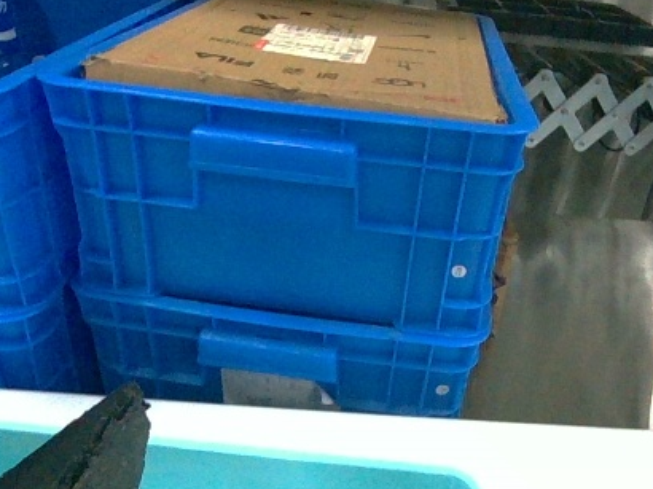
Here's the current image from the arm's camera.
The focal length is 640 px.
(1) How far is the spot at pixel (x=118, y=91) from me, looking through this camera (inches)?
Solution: 15.7 inches
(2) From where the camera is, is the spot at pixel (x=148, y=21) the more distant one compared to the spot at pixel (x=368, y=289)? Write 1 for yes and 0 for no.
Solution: 1
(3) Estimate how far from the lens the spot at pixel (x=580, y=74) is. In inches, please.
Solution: 50.7 inches
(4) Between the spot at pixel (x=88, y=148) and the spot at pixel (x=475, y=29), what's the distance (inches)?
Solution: 17.4 inches
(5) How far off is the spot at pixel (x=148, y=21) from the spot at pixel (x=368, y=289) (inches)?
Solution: 14.5 inches
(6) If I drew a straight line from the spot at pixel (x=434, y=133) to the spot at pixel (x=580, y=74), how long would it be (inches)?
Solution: 41.2 inches
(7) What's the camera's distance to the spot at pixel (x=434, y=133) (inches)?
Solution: 15.3 inches
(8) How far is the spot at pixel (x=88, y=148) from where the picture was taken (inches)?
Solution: 16.8 inches
